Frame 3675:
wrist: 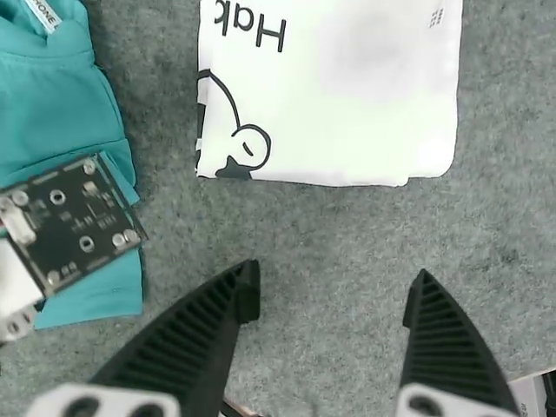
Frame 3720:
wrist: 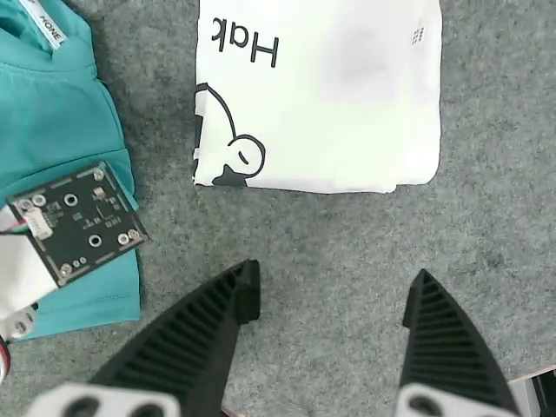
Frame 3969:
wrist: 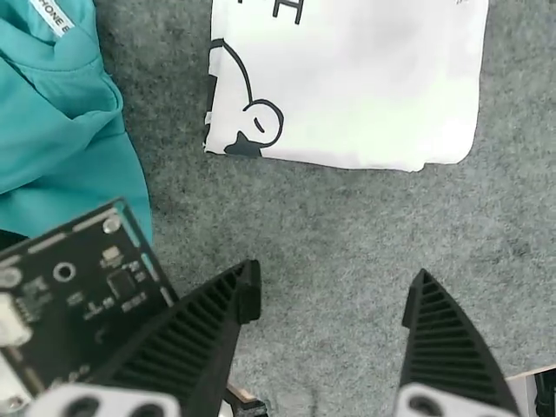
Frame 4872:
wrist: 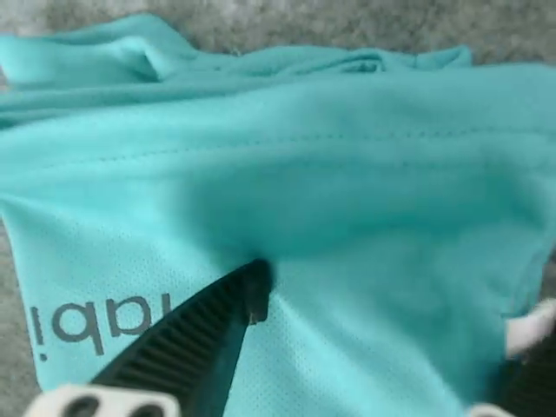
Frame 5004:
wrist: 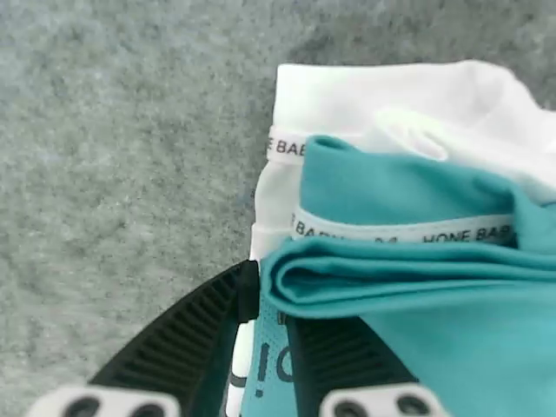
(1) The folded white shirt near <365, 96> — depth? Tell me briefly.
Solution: That's 0.112 m.
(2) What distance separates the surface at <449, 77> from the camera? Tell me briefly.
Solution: Depth: 0.113 m.
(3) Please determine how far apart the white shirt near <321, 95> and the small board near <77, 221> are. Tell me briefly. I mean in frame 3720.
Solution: Estimated: 0.164 m.
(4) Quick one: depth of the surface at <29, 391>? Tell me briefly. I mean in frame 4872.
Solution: Its depth is about 0.146 m.
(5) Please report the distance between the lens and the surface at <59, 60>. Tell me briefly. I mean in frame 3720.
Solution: Around 0.224 m.
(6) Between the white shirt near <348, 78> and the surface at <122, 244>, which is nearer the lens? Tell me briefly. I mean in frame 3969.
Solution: Closer: the surface at <122, 244>
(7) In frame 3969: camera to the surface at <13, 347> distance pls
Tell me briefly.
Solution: 0.086 m or so.
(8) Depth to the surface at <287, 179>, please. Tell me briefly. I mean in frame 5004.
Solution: Close to 0.119 m.
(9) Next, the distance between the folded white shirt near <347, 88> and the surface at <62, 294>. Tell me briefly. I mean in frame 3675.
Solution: Just about 0.226 m.
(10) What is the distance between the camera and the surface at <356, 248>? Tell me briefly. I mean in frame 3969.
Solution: I'd say 0.270 m.
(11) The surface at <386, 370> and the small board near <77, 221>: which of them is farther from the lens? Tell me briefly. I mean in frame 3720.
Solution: That would be the surface at <386, 370>.
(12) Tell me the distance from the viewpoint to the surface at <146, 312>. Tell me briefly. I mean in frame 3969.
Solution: It's 0.104 m away.
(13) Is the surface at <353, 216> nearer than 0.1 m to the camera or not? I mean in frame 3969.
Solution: nope
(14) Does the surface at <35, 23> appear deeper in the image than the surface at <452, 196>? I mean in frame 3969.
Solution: nope
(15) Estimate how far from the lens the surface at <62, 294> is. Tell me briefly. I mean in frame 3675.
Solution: Roughly 0.258 m from the viewpoint.
